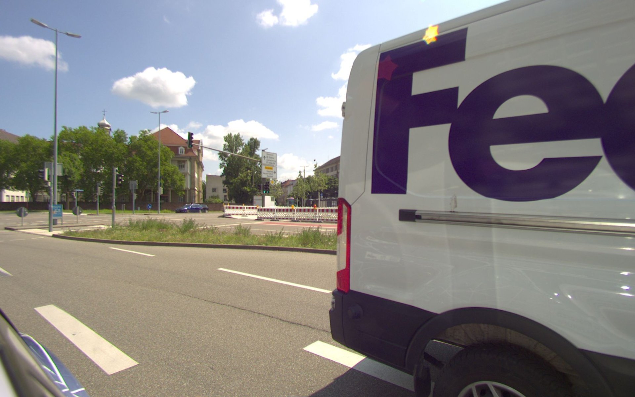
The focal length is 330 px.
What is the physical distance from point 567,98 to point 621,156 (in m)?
0.31

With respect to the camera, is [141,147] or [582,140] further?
[141,147]

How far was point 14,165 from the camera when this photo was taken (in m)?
74.0

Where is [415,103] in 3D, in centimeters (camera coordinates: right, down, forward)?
(59, -53, 189)

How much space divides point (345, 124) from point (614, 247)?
4.80 ft

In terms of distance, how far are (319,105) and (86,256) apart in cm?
951

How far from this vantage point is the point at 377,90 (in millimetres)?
2042

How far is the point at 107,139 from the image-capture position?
241 ft

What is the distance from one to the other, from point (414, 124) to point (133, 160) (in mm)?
81777

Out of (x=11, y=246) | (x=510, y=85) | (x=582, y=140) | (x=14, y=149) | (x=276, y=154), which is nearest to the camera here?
(x=582, y=140)

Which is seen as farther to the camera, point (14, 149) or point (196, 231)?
point (14, 149)

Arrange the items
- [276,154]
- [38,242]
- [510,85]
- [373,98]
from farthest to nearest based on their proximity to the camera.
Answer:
[276,154]
[38,242]
[373,98]
[510,85]

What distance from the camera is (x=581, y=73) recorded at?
1.42m

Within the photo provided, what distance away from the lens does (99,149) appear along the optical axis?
71744mm

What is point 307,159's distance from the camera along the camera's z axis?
2310 mm

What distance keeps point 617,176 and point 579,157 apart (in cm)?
15

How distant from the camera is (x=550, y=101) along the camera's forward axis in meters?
1.48

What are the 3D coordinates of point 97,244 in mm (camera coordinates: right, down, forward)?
(-7773, 1645, 11905)

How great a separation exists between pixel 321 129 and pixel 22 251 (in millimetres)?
12301

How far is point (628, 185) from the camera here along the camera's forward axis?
132 centimetres

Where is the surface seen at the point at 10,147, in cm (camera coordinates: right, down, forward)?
(-6433, -1039, 7022)

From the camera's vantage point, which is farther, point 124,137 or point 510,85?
point 124,137

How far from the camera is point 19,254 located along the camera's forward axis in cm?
975
